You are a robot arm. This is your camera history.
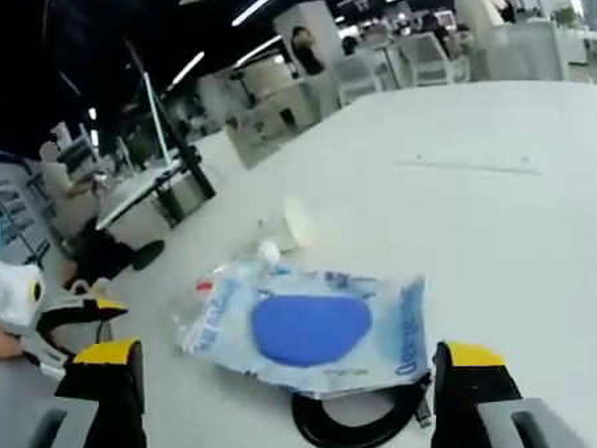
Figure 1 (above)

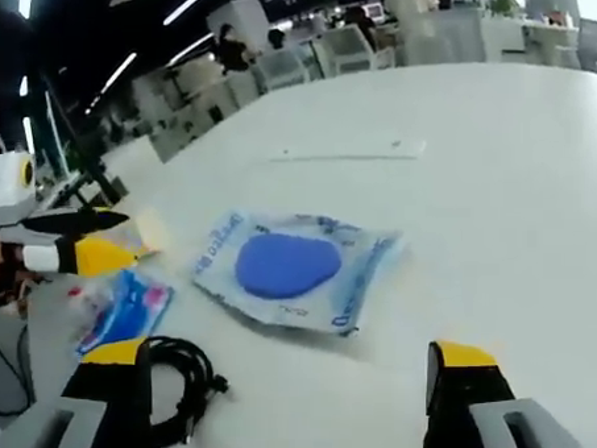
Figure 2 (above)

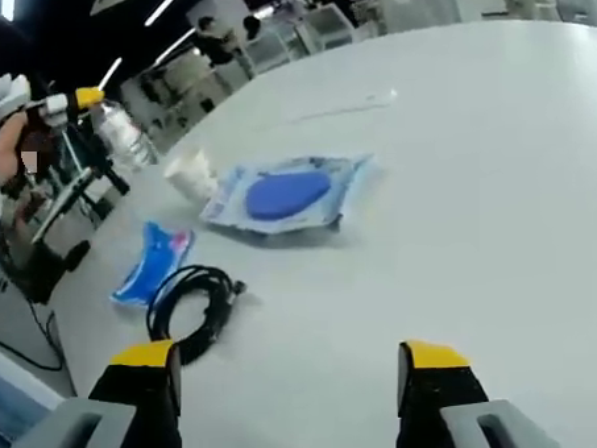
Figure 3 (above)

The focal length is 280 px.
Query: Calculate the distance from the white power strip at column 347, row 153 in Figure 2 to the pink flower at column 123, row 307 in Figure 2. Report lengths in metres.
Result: 0.37 m
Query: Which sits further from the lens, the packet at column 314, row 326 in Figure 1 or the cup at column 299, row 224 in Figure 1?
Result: the cup
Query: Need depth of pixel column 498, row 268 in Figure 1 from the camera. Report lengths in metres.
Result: 0.22 m
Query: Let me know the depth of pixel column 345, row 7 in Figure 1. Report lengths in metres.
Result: 2.84 m
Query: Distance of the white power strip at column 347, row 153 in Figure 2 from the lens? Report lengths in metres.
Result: 0.41 m
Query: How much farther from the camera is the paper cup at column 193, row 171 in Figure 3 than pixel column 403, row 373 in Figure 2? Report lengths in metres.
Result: 0.18 m
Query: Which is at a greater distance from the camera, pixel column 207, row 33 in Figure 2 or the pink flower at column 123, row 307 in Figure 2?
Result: pixel column 207, row 33 in Figure 2
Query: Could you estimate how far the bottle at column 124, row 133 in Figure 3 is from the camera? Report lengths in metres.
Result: 0.34 m
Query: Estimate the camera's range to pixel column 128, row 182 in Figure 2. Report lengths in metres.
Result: 1.83 m
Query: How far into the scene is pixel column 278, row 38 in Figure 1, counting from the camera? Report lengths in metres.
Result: 4.47 m
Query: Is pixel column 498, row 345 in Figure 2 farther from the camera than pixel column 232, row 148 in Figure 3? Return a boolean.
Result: false
